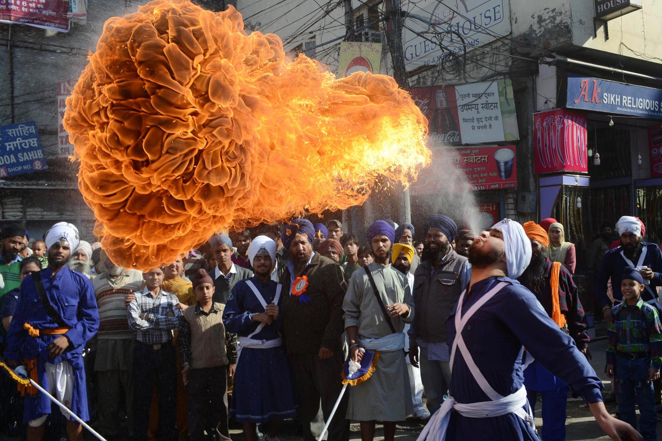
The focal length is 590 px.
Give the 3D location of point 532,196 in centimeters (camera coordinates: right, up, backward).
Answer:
(418, 50, -1231)

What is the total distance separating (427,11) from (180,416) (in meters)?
11.2

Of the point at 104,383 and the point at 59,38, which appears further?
the point at 59,38

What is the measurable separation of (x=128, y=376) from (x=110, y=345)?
1.25 ft

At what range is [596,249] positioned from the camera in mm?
10812

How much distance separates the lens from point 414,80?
15.0 meters

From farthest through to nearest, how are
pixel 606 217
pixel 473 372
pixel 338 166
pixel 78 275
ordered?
pixel 606 217 → pixel 78 275 → pixel 338 166 → pixel 473 372

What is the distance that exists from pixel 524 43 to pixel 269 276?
9.04 meters

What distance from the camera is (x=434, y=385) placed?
5330 mm

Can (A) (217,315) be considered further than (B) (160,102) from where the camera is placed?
Yes

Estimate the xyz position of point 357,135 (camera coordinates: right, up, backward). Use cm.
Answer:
(20, 66, -461)

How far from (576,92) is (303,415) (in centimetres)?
934

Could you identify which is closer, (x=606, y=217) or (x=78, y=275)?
(x=78, y=275)

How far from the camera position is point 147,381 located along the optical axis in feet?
18.9

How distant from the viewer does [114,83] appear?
10.6ft

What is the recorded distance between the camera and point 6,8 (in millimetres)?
15512

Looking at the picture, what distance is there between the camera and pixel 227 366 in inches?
241

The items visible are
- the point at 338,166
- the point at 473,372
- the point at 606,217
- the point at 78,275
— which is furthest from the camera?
the point at 606,217

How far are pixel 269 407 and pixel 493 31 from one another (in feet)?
34.5

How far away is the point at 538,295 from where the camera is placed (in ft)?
17.8

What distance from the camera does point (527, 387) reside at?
5043 mm

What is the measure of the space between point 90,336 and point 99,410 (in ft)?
4.15

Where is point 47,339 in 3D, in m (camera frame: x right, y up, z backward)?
(-2.50, -1.05, -5.20)
